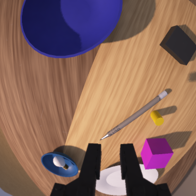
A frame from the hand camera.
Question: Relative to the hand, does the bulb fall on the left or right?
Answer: Left

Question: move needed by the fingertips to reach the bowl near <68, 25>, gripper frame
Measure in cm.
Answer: Left by 6.1 cm, up by 12.1 cm and forward by 9.8 cm

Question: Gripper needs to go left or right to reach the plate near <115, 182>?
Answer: Right

